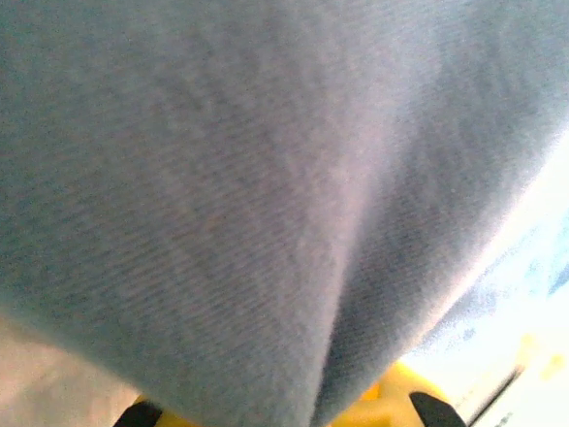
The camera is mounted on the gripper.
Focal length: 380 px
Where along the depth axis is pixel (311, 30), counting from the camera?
7 cm.

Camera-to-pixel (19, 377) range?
7 cm.

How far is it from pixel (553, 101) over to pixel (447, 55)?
3 cm.

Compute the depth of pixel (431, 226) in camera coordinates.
9 cm.

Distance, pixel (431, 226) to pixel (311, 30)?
5 cm.

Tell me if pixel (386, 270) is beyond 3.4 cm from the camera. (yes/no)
Yes.

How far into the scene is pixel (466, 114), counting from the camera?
9 cm.

